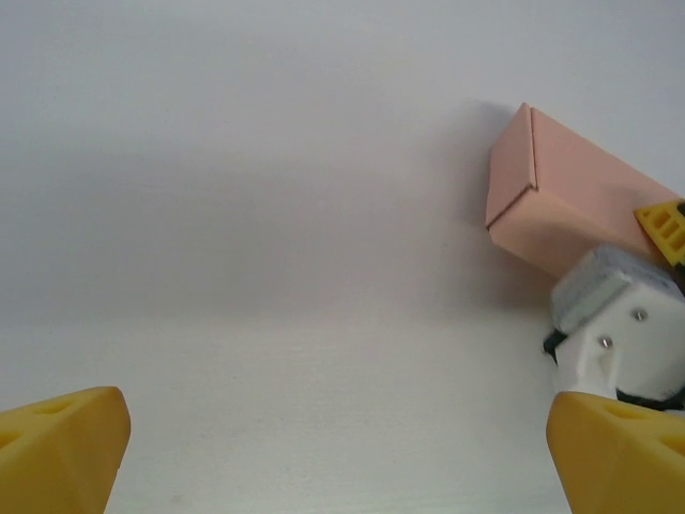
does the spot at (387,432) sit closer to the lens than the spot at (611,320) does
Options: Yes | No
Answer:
No
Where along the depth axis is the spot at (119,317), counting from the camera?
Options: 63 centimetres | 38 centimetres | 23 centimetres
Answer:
23 centimetres
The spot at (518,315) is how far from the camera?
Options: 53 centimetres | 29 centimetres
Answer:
29 centimetres
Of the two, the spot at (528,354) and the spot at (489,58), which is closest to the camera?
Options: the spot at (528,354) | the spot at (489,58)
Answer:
the spot at (528,354)
